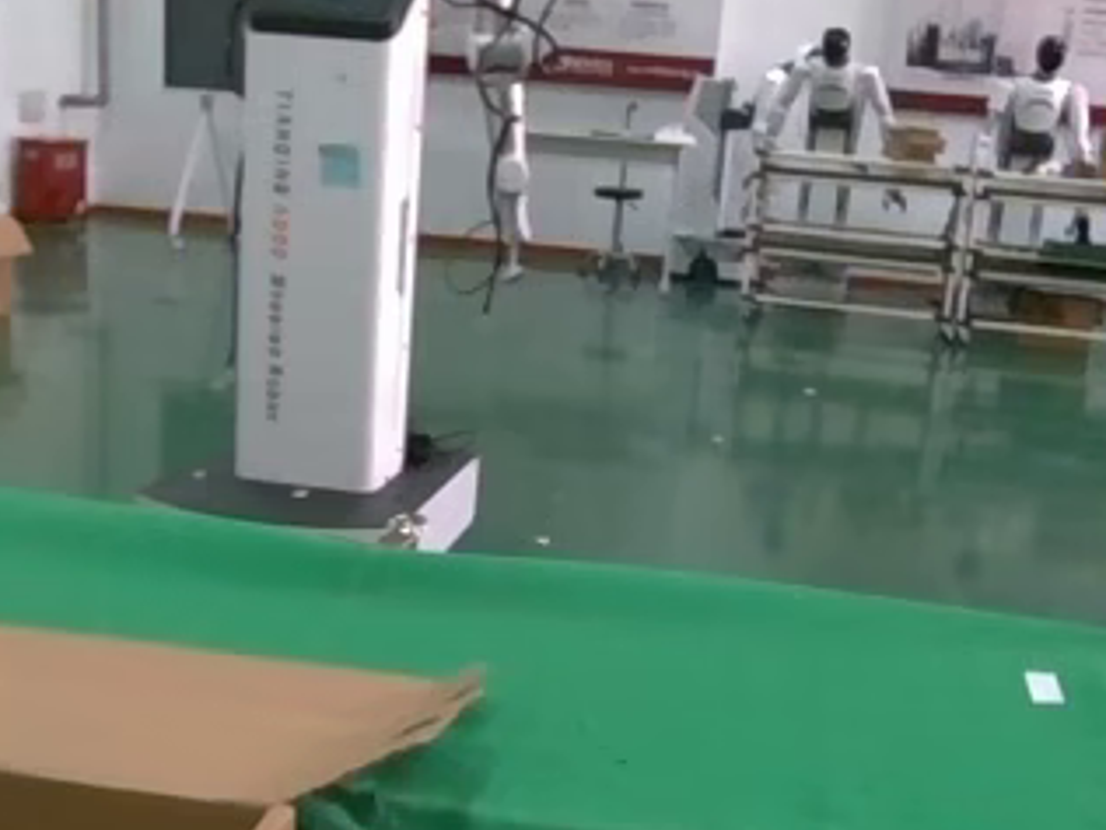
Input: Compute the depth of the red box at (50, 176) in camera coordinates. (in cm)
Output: Approximately 679.7 centimeters
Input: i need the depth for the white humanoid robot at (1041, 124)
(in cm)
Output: Approximately 624.6 centimeters
